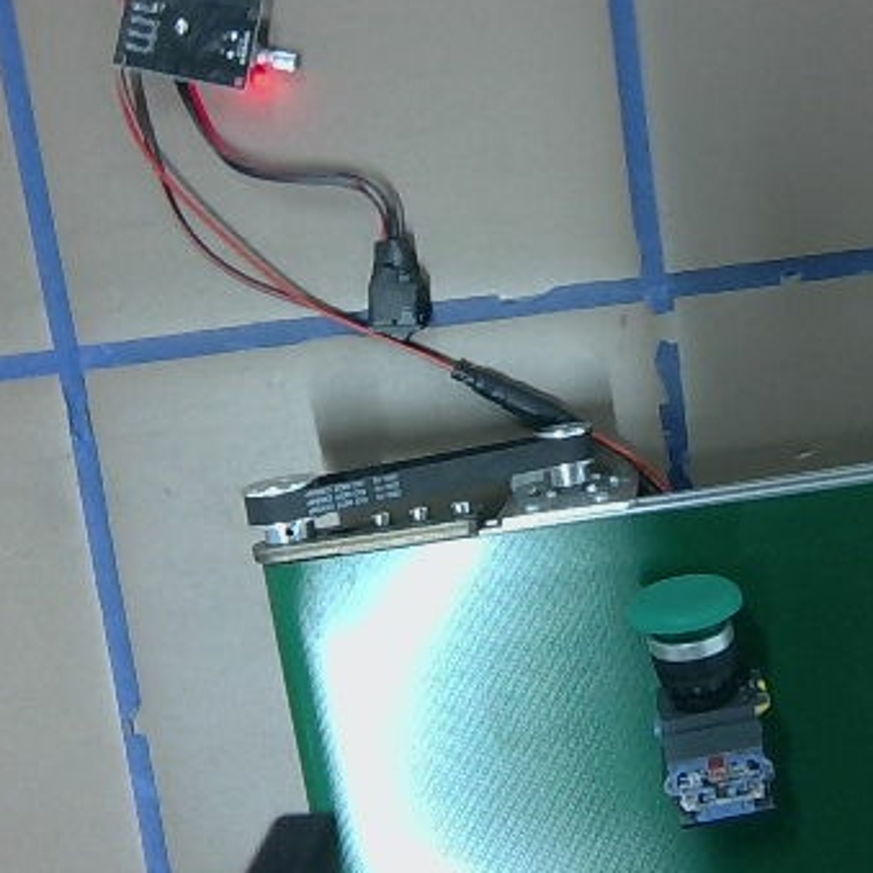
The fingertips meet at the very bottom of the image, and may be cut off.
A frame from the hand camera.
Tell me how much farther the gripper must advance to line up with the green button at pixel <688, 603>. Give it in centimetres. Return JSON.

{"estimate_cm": 23.6}

